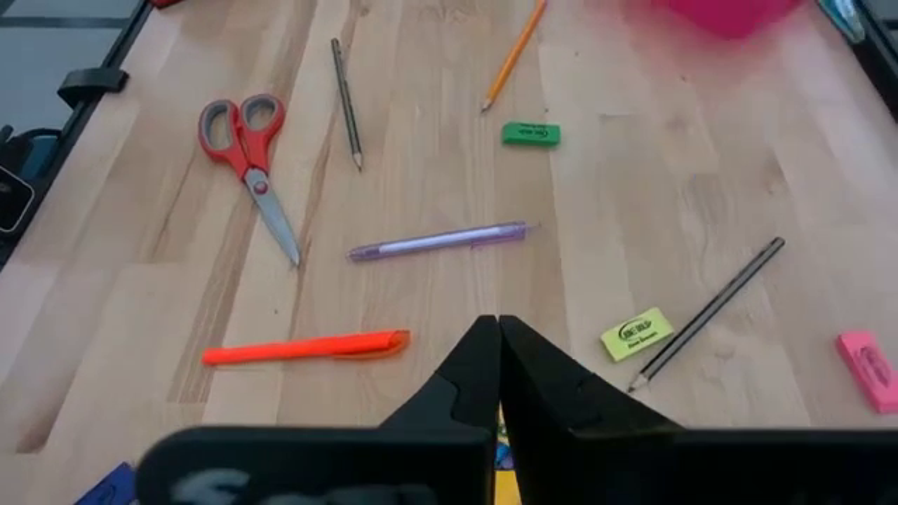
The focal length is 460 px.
### Imagine showing someone this image flipped left-to-right; which object would they see farther left, the scissors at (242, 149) or the pink eraser?
The pink eraser

### The scissors gets reached by a sideways scan starting at the image centre if the scan goes which way, right or left?
Left

### If a marble started at the pink eraser and rolled straight toward the right edge of the photo, would it cross the photo's centre line?
No

